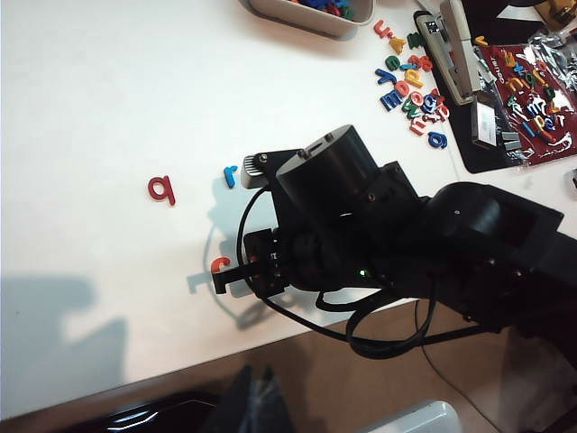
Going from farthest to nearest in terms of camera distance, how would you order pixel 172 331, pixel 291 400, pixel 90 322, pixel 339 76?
pixel 291 400 → pixel 339 76 → pixel 172 331 → pixel 90 322

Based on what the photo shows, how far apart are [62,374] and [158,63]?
335 millimetres

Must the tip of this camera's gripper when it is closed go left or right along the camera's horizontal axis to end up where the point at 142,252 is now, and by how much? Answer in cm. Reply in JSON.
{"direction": "left", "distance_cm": 14.4}

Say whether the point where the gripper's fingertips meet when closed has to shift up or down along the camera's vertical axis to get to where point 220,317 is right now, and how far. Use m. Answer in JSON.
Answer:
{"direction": "down", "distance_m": 0.065}

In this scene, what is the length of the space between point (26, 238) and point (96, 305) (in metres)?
0.086

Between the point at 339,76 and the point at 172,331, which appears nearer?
the point at 172,331

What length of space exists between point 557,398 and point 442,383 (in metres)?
0.600

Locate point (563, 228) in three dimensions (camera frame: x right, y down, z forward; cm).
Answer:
(45.0, 1.8, 69.2)

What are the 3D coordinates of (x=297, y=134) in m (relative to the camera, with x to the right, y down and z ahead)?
(0.002, -0.106, 0.522)

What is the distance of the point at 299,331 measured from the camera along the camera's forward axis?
1.495 feet

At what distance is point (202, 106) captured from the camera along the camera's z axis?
47.8 cm

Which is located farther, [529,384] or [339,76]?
[529,384]

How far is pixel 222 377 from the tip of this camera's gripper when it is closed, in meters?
0.978

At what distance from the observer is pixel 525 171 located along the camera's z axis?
27.15 inches

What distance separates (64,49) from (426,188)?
478mm

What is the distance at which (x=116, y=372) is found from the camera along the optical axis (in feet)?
1.229

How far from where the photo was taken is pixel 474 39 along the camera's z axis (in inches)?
28.30

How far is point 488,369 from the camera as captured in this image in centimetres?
151.8

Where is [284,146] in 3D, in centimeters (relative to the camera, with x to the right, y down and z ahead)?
(-1.5, -8.9, 51.0)

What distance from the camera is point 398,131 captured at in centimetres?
59.7

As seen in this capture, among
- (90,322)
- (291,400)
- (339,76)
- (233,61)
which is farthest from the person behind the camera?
(291,400)

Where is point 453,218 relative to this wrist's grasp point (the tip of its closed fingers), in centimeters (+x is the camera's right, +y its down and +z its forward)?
(9.1, -3.7, 11.9)

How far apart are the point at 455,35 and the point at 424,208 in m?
0.497

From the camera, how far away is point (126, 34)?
0.462m

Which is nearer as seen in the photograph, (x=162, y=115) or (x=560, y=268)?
(x=560, y=268)

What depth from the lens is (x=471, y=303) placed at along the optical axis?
21.3 centimetres

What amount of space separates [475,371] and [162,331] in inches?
55.70
